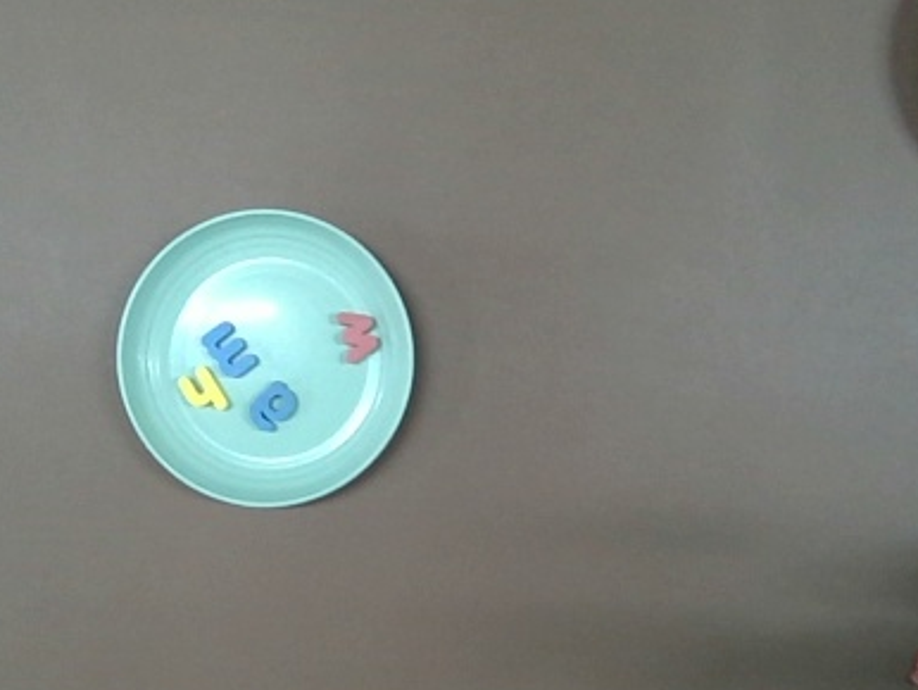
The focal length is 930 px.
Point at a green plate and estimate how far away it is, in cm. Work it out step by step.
Location: (265, 365)
Edges: (117, 358), (412, 358)
Apparent size = 412 - 117 = 295 px
Real size ≈ 19.9 cm
Distance = focal length × real size / apparent size = 930 × 19.9 / 295 = 62.7 cm
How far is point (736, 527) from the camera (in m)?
0.647
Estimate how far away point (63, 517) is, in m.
0.650
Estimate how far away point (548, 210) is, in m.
0.635
